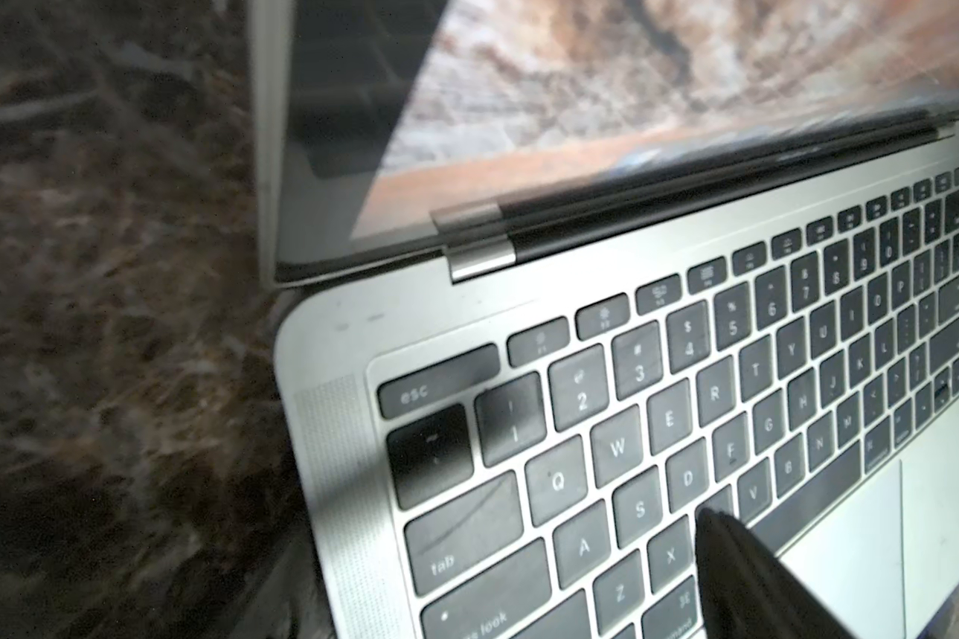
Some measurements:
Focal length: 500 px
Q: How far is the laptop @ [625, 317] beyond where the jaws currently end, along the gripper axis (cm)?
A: 4.3 cm.
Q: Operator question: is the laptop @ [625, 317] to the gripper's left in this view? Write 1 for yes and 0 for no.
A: 0
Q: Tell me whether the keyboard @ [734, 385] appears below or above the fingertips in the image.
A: Above.
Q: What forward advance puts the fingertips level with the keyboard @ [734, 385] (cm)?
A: 5.4 cm.
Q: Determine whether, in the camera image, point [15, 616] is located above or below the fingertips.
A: Below.
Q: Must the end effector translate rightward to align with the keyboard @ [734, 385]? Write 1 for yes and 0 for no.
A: 1
